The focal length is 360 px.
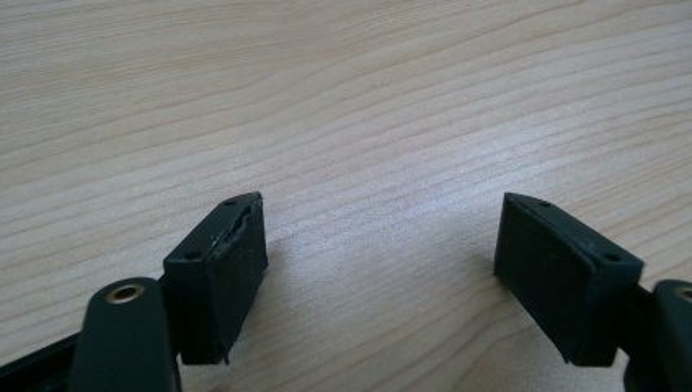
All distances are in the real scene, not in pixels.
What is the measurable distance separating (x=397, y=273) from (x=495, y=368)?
3.5 cm

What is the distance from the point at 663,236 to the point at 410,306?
8.3cm

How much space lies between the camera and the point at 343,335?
0.095 m

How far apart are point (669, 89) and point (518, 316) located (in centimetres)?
11.9

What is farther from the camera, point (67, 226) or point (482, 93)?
point (482, 93)

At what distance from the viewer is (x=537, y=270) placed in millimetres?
71

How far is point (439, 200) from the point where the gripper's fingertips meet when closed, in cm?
2.2

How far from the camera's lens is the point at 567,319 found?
0.063 metres

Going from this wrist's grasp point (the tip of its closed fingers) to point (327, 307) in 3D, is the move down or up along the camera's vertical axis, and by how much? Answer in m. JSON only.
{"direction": "down", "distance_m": 0.024}

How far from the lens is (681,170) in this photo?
0.121 metres

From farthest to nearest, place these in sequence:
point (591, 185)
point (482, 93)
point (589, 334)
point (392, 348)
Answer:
point (482, 93) > point (591, 185) > point (392, 348) > point (589, 334)

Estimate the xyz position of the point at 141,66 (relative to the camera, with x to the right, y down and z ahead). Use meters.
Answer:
(-0.086, -0.055, 0.148)

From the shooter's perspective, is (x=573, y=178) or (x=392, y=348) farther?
(x=573, y=178)

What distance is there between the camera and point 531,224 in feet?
0.243

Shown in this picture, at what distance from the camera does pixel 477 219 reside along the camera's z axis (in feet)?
0.368

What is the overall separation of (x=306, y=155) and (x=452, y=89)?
0.213 feet

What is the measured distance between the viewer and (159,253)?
0.350 ft

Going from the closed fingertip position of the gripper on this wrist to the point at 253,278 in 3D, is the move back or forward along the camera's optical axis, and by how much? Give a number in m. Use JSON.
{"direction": "back", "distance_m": 0.028}

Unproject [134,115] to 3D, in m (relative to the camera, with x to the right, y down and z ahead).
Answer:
(-0.081, -0.031, 0.134)

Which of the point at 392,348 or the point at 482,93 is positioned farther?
the point at 482,93

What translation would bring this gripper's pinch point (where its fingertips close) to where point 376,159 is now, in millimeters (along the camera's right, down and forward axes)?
(1, -20, 10)

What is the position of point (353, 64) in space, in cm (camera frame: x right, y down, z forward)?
(0.3, -5.5, 14.8)

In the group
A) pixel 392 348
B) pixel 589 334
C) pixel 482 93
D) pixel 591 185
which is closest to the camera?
pixel 589 334

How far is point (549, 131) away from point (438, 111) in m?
0.041

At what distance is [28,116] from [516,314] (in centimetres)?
18.4

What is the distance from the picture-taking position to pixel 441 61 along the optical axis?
0.487ft

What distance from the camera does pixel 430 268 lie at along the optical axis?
10.4 cm
